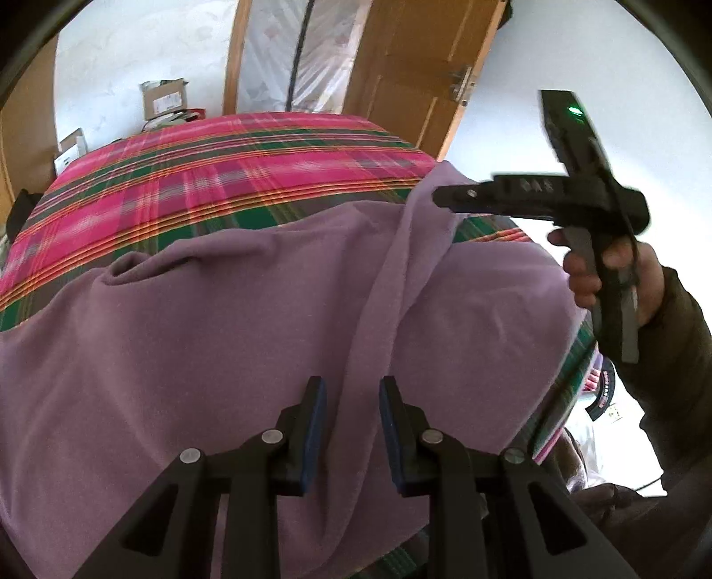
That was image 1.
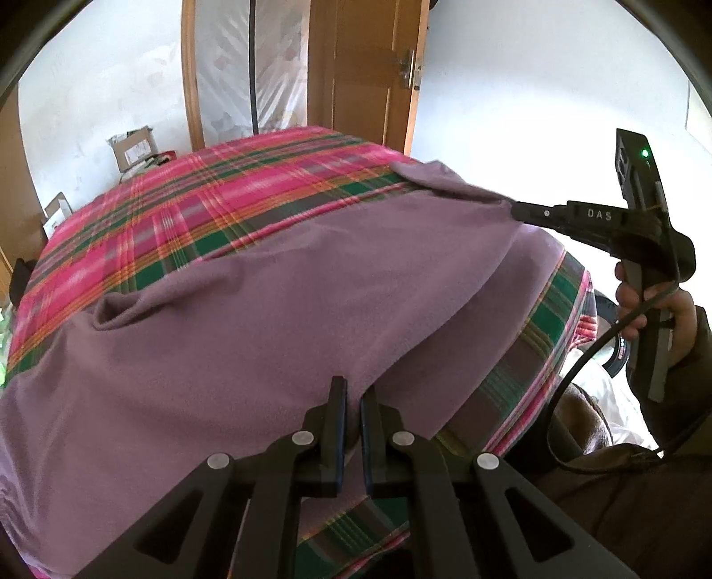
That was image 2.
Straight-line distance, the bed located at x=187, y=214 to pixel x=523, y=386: 420 mm.
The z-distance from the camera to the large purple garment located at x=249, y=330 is 161 mm.
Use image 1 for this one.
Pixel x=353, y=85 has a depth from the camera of 1332 mm.
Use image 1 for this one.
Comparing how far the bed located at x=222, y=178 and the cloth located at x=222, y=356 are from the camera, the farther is the bed.
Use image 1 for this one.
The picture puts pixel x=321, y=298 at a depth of 184 mm.
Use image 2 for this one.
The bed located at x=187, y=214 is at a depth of 307 mm.
